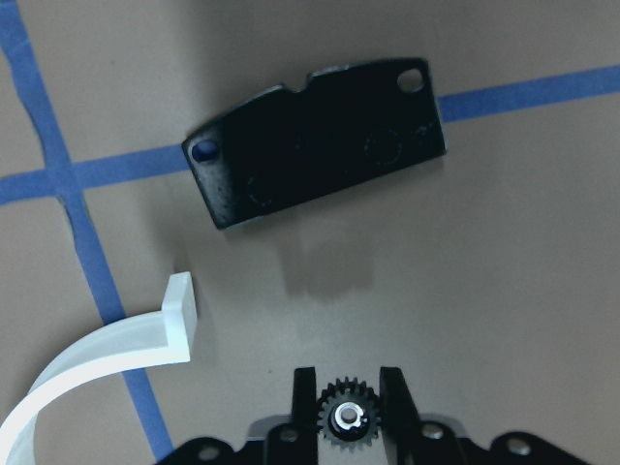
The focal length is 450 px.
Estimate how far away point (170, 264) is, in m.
0.178
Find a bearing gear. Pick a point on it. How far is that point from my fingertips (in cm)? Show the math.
Where the fingertips would meet: at (347, 395), depth ≈ 16.0 cm
Bearing gear: at (350, 417), depth ≈ 14.7 cm
Forward = object depth - fingertip depth = 14.7 - 16.0 = -1.3 cm
Right of the fingertips ≈ 0.0 cm
Down from the fingertips ≈ 0.2 cm
Straight-line distance = √(forward² + right² + down²) = √((-1.3)² + 0.0² + 0.2²) = 1.3 cm
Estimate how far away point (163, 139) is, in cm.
16.2
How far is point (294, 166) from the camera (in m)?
0.160
